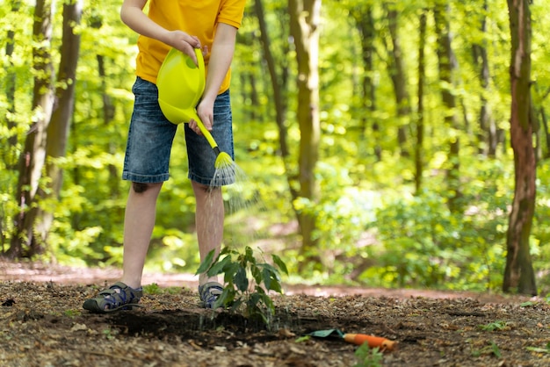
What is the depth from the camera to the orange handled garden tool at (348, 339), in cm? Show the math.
Edges: (314, 331), (396, 346)
Actual size across the line of sight ≈ 31.0 cm
Size in pixels = √((396 - 314)² + (346 - 331)²) = 83 px
Focal length ≈ 630 px
Distance = focal length × actual size / size in pixels = 630 × 31.0 / 83 = 235.3 cm
